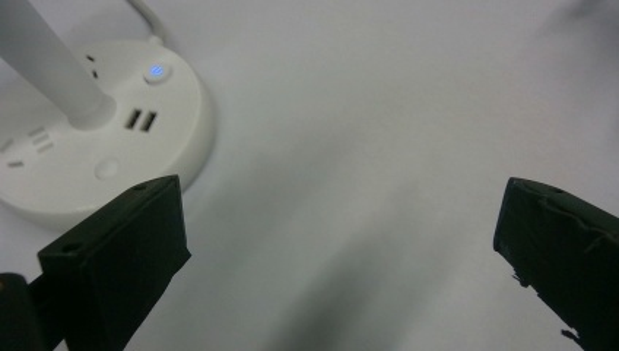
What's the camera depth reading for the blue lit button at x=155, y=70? Somewhere near 183mm.
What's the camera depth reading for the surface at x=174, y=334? Somewhere near 149mm.
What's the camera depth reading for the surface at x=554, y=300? Somewhere near 71mm.
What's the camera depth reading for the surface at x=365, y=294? Somewhere near 159mm.
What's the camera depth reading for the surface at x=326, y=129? Somewhere near 203mm.
